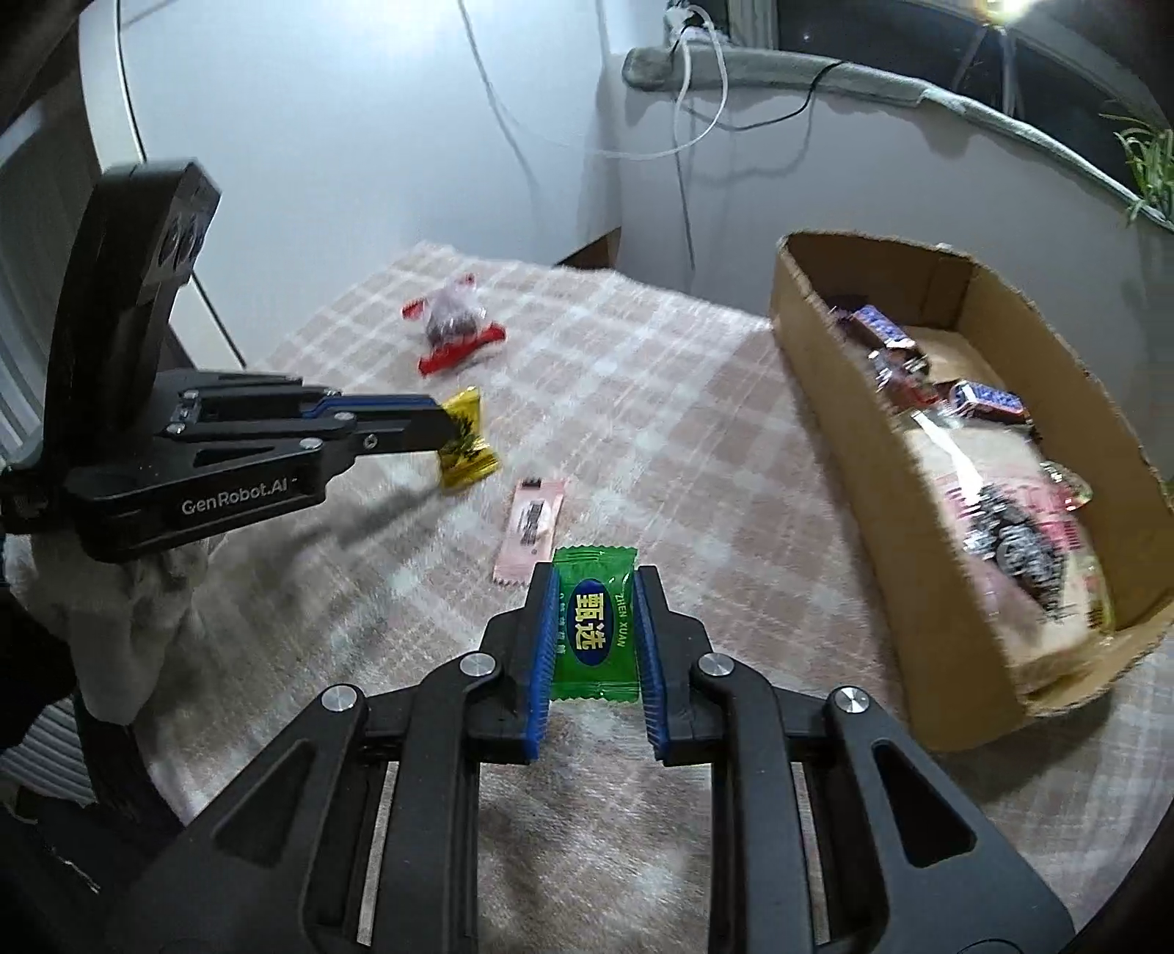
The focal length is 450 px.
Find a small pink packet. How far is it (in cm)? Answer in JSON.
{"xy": [527, 544], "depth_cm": 17.5}
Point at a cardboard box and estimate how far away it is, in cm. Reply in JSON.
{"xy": [890, 276], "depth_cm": 22.4}
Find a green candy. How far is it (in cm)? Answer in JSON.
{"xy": [596, 650], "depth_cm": 10.6}
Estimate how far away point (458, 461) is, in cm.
19.5
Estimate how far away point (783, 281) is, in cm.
20.4
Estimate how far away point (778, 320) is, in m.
0.233
